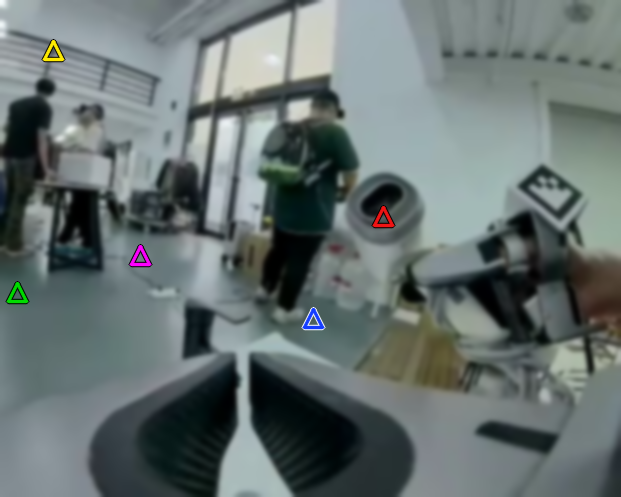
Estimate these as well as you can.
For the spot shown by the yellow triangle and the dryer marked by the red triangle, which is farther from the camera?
The farther one is the spot shown by the yellow triangle.
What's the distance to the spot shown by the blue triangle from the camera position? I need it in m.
2.08 m, roughly.
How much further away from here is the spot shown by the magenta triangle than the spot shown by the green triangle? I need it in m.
About 1.52 m further away.
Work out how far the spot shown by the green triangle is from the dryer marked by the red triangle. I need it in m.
Roughly 2.04 m.
